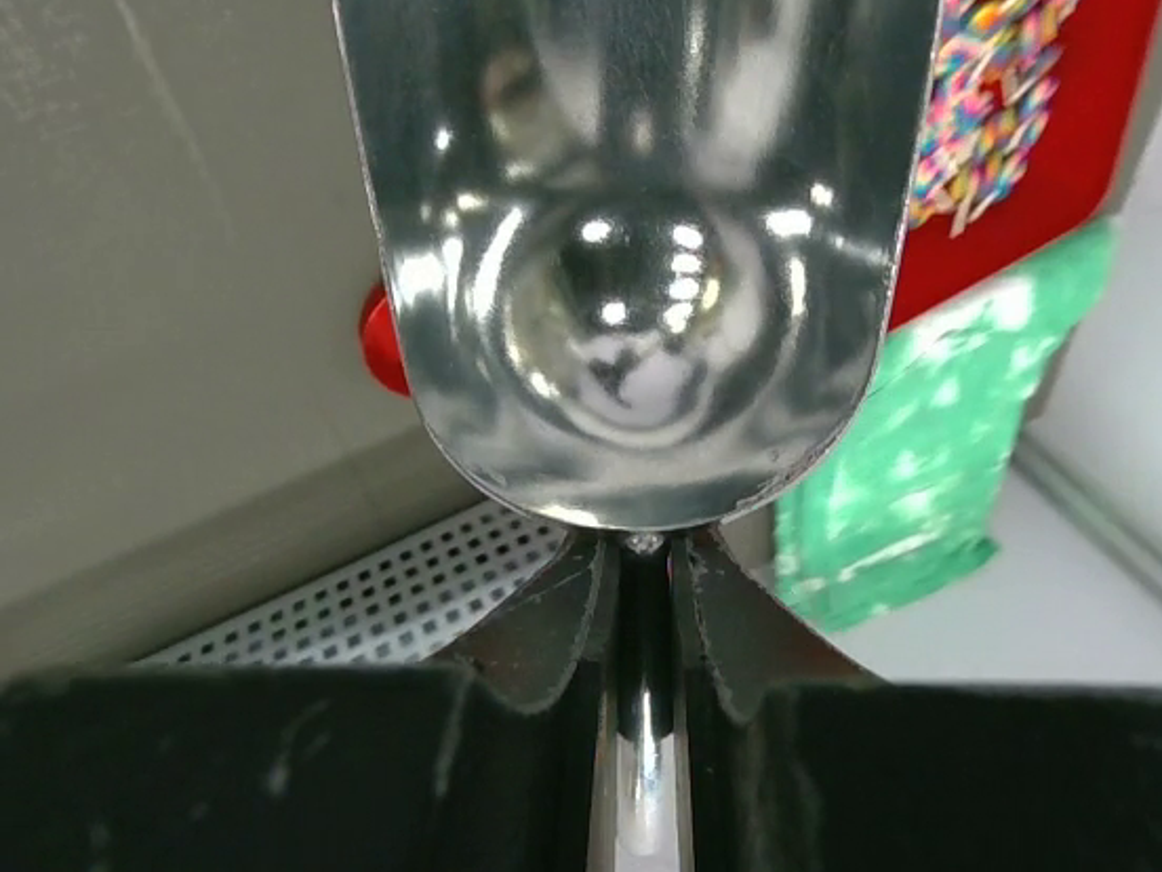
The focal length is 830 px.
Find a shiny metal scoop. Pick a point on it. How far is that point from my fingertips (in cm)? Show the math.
Where the fingertips would meet: pixel (652, 511), depth ≈ 14.9 cm
Shiny metal scoop: pixel (638, 102), depth ≈ 10.7 cm
Ahead = object depth - fingertip depth = 10.7 - 14.9 = -4.2 cm
Right of the fingertips ≈ -0.1 cm
Down from the fingertips ≈ -5.9 cm
Distance = √(ahead² + right² + down²) = √((-4.2)² + (-0.1)² + (-5.9)²) = 7.2 cm
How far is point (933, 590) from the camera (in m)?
0.67
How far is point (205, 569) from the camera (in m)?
0.37
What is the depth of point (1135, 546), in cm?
65.9
